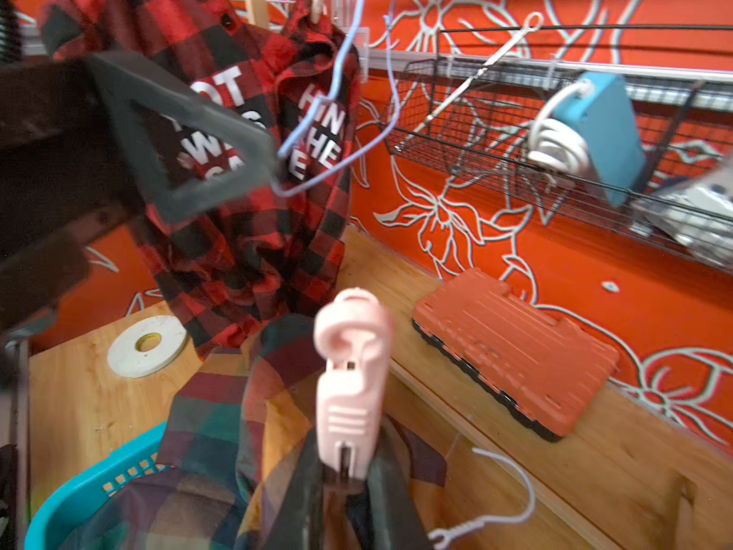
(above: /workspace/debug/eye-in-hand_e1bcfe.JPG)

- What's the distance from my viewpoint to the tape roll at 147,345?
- Somewhere near 525 millimeters.
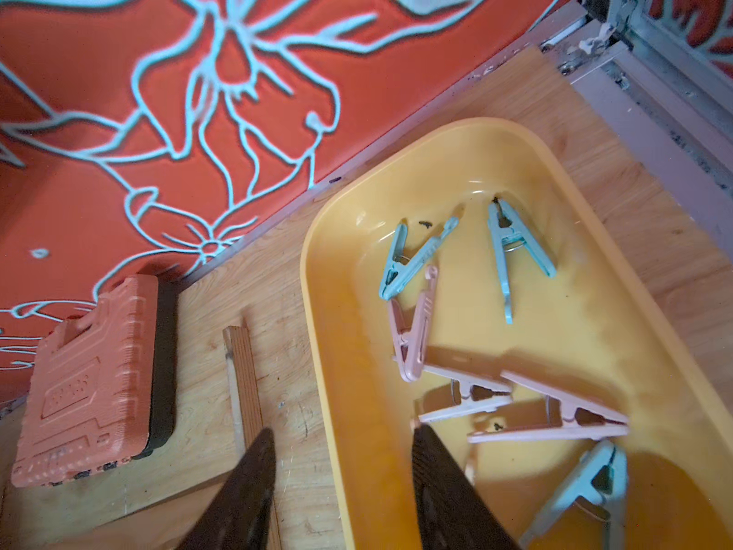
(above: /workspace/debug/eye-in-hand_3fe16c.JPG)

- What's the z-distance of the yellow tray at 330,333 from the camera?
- Roughly 212 millimeters from the viewpoint.
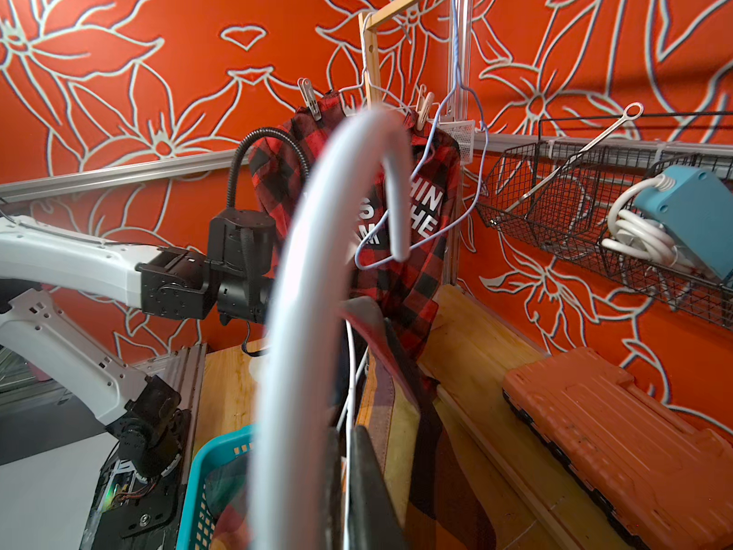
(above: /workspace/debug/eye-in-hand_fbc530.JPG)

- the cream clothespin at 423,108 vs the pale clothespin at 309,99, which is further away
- I'd go with the cream clothespin.
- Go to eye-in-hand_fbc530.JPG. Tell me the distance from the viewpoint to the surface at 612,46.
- Close to 468 millimeters.
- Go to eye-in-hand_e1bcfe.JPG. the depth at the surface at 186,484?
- Approximately 265 millimeters.
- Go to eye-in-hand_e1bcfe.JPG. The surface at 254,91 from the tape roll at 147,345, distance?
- The distance is about 443 millimeters.
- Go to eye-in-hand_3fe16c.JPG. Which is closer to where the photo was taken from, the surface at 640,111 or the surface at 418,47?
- Should be the surface at 640,111.
